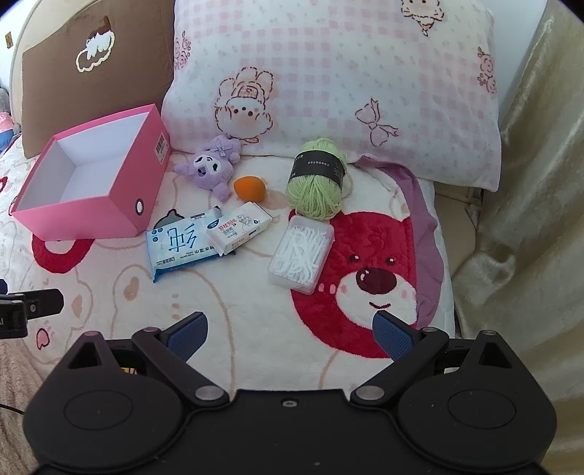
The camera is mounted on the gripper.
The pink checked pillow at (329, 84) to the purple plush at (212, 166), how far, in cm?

21.3 centimeters

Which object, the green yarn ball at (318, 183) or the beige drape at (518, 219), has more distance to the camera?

the beige drape

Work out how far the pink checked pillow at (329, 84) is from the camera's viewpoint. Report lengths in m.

0.343 meters

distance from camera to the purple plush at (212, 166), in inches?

14.7 inches

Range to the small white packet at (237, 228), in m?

0.331 meters

